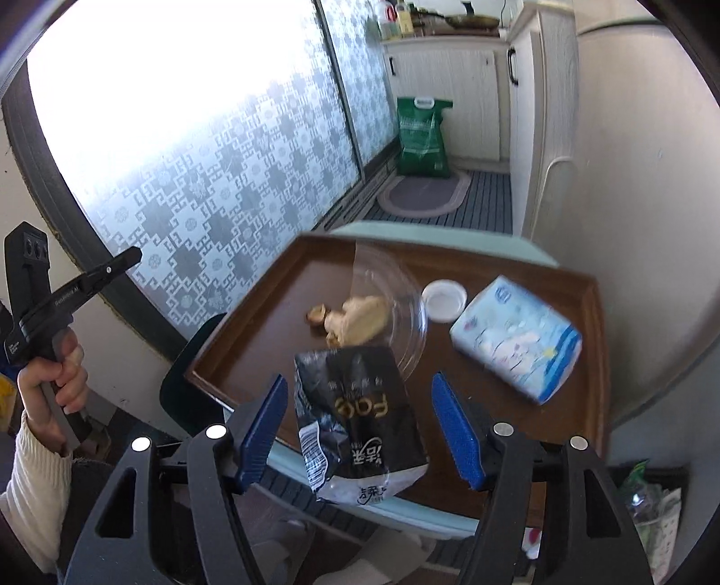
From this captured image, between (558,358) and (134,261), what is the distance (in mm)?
342

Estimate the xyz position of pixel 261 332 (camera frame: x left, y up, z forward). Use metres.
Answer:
(0.077, -0.023, 0.209)

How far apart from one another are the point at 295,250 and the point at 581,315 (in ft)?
0.834

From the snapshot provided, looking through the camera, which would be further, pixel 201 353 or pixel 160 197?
pixel 160 197

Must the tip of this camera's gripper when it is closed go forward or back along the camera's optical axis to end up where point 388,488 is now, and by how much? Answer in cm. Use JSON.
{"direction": "back", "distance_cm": 3.7}

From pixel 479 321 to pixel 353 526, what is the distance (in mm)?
508

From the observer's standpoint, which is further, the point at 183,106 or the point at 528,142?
the point at 528,142

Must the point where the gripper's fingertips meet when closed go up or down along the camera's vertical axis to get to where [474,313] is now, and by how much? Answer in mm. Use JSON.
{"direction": "up", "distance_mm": 30}

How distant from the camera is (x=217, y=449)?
6.3 centimetres

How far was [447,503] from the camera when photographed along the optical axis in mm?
95

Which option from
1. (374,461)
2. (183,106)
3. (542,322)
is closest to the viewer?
(374,461)

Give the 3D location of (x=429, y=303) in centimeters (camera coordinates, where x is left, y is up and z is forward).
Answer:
(-4.8, 0.0, 18.6)

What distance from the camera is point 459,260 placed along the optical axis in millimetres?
202

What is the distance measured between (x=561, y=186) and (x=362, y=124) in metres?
0.931

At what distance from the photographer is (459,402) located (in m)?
0.088

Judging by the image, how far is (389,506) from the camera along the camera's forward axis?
121 mm

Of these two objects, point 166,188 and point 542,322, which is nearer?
point 542,322

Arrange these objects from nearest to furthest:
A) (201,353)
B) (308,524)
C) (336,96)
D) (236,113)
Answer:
(201,353) → (236,113) → (308,524) → (336,96)

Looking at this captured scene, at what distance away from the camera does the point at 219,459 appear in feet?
0.201

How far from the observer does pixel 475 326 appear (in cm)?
15.5

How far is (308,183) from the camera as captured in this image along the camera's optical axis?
30.65 inches

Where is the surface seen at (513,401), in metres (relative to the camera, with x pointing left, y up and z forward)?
(-0.089, -0.056, 0.133)

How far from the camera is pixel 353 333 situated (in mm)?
169

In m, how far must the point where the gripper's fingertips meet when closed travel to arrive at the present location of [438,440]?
0.056

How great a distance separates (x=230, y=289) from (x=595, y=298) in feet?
2.180

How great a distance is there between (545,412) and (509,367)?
0.039m

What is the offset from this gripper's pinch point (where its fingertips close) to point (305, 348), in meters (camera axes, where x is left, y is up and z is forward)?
(0.039, 0.005, 0.061)
